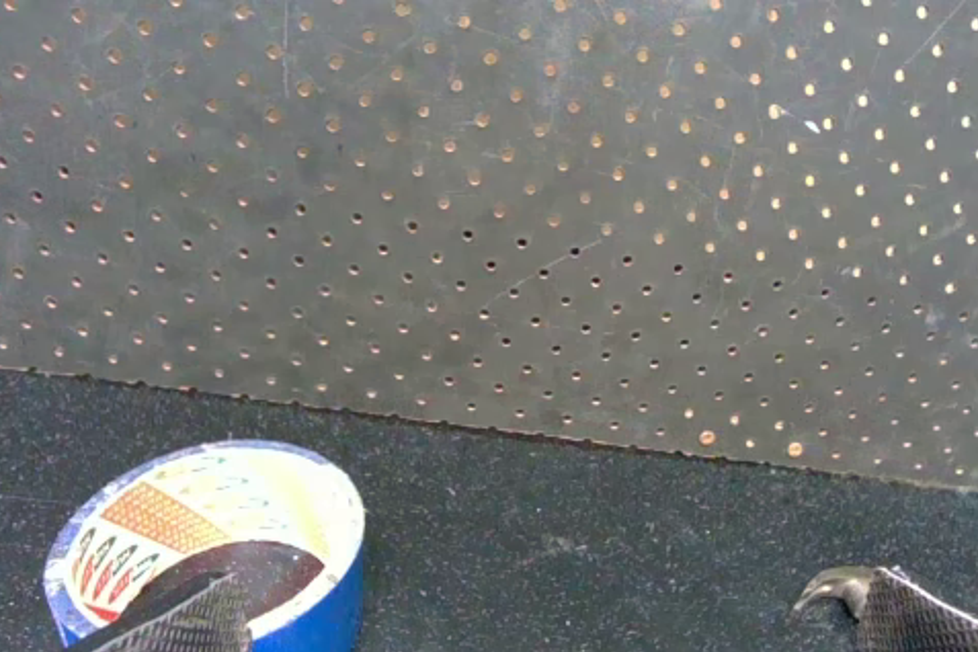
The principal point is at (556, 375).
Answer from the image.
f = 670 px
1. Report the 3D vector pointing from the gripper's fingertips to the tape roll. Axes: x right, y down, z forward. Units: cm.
(-11.8, 1.9, 15.6)
